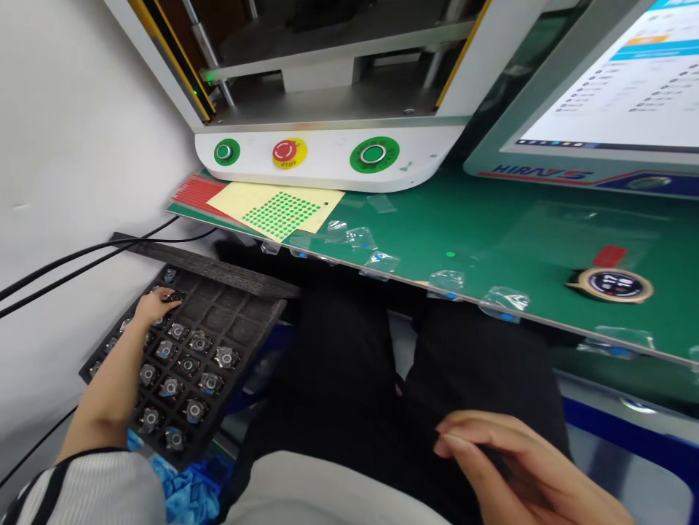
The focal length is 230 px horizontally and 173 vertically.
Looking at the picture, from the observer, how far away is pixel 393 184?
390mm

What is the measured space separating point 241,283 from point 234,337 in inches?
8.73

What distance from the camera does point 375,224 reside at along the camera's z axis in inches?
15.44

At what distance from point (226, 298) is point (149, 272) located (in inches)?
9.86

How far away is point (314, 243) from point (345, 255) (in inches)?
2.01

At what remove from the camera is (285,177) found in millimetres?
390

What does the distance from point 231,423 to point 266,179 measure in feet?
3.491

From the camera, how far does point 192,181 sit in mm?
428

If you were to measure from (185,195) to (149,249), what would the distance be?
0.186m

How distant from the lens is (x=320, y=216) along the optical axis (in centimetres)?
39.6

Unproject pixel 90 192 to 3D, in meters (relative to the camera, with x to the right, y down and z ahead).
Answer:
(-0.443, -0.176, 0.276)

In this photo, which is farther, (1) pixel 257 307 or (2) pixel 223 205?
(1) pixel 257 307

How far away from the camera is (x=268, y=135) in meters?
0.367

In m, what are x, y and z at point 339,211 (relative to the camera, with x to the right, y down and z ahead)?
(-0.016, -0.107, 0.403)

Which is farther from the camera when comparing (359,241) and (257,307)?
(257,307)

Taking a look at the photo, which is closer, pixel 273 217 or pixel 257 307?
pixel 273 217

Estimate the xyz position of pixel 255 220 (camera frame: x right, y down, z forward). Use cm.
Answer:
(-15.2, -10.0, 38.7)

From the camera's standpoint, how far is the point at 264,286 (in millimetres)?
309

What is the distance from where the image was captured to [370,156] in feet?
1.179

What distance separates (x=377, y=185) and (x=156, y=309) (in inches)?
19.39

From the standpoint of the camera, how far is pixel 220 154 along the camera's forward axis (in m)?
0.369
